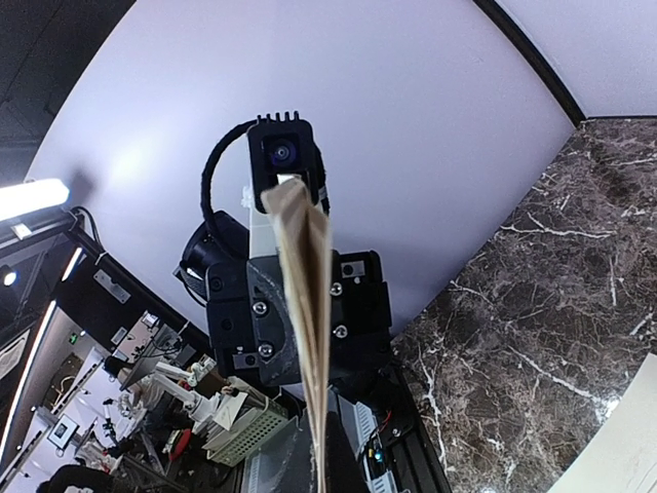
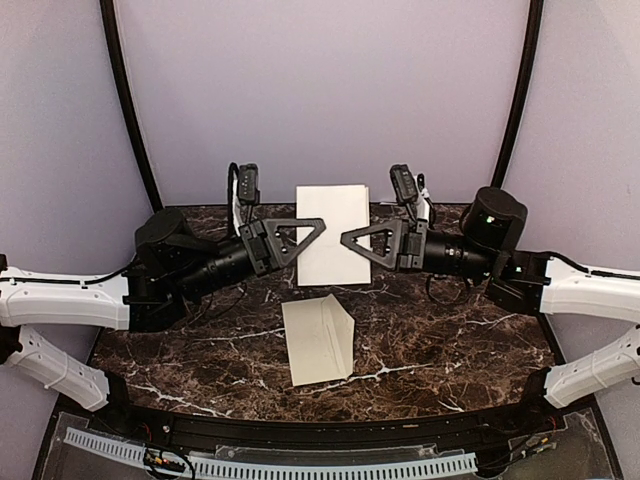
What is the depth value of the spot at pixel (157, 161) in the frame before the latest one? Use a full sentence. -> Relative to the camera, the spot at pixel (157, 161) in the frame before the latest one sits at a depth of 66.7 centimetres.
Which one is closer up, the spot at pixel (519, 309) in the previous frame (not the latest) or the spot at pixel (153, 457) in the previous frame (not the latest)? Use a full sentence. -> For the spot at pixel (519, 309) in the previous frame (not the latest) versus the spot at pixel (153, 457) in the previous frame (not the latest), closer to the camera is the spot at pixel (519, 309) in the previous frame (not the latest).
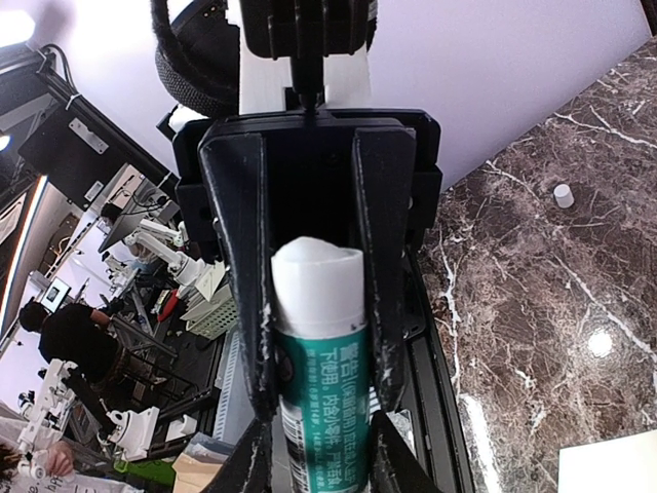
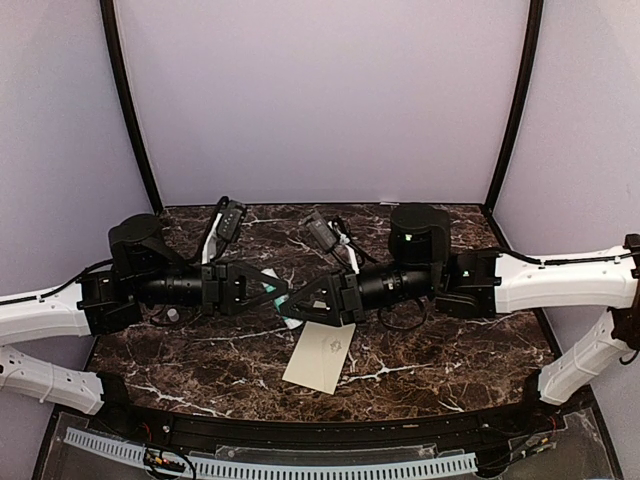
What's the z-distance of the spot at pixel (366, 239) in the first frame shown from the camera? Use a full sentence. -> The distance between the lens and the spot at pixel (366, 239) in the first frame shown is 73.5 centimetres.
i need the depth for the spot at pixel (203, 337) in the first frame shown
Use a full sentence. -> By my estimate, the spot at pixel (203, 337) in the first frame shown is 77.0 centimetres from the camera.
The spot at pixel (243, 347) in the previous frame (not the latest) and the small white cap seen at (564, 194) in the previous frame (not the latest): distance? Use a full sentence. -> The distance of the spot at pixel (243, 347) in the previous frame (not the latest) from the small white cap seen at (564, 194) in the previous frame (not the latest) is about 46.1 centimetres.
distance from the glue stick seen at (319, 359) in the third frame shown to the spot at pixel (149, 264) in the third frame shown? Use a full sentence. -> The glue stick seen at (319, 359) in the third frame shown and the spot at pixel (149, 264) in the third frame shown sit about 341.7 centimetres from each other.
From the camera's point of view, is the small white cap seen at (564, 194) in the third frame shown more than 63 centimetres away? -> No.
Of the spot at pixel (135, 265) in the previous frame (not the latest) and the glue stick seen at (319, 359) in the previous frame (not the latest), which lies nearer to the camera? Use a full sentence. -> In the depth comparison of the spot at pixel (135, 265) in the previous frame (not the latest) and the glue stick seen at (319, 359) in the previous frame (not the latest), the closer one is the glue stick seen at (319, 359) in the previous frame (not the latest).
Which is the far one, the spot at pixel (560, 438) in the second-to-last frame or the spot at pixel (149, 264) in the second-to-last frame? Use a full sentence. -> Of the two, the spot at pixel (560, 438) in the second-to-last frame and the spot at pixel (149, 264) in the second-to-last frame, the farther is the spot at pixel (149, 264) in the second-to-last frame.
